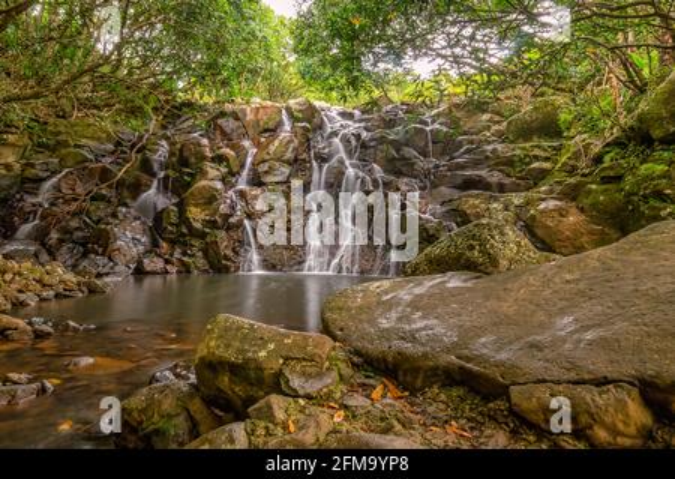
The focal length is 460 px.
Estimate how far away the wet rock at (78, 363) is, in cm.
497.3
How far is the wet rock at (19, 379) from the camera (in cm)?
436.1
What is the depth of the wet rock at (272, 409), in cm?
243.9
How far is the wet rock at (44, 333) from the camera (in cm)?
612.5
